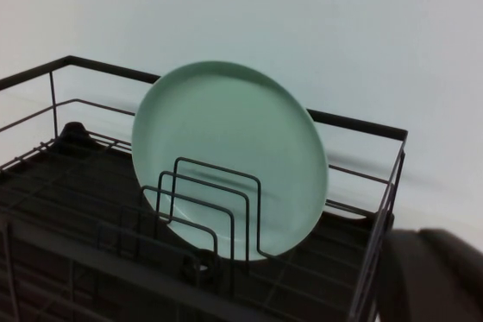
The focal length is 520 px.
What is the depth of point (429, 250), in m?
0.10
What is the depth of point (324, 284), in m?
0.44
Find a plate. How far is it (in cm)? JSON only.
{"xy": [221, 114], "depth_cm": 43.5}
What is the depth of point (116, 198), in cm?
53.8
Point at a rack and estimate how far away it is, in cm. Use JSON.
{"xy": [53, 236], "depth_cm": 30.9}
